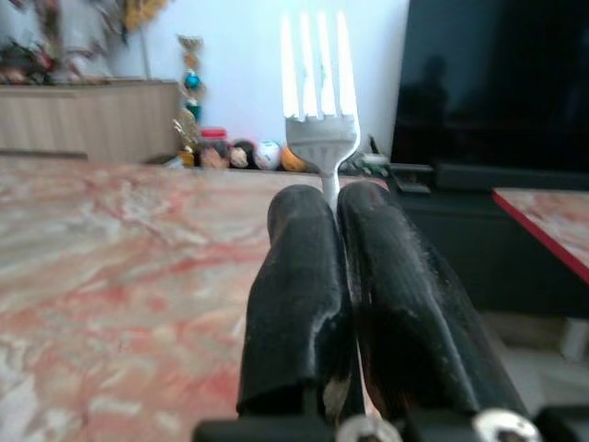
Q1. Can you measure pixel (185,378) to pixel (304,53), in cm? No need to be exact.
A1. Around 26 centimetres.

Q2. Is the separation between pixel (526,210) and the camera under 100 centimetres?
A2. yes

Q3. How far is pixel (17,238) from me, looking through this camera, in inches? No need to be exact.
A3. Pixel (17,238) sits about 20 inches away.

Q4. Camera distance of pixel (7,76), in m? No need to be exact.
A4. Somewhere near 0.98 metres.

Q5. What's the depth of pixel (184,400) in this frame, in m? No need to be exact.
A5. Close to 0.26 metres.

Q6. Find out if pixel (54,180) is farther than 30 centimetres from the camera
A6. yes

